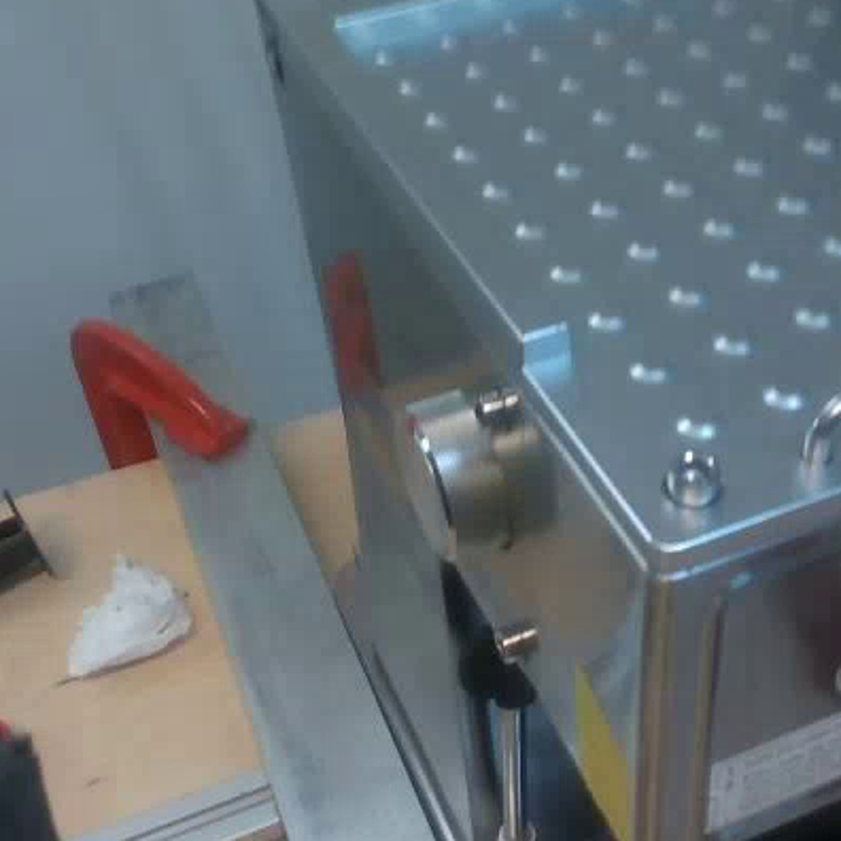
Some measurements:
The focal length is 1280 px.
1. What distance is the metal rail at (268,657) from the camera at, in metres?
~0.548 metres
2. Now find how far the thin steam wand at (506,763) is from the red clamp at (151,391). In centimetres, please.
~33.9 centimetres
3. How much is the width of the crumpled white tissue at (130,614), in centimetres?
~3.9 centimetres
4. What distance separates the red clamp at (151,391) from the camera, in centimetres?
~65.5 centimetres
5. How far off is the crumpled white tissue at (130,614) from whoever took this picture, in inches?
~23.6 inches
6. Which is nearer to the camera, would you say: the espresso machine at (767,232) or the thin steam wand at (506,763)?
The espresso machine
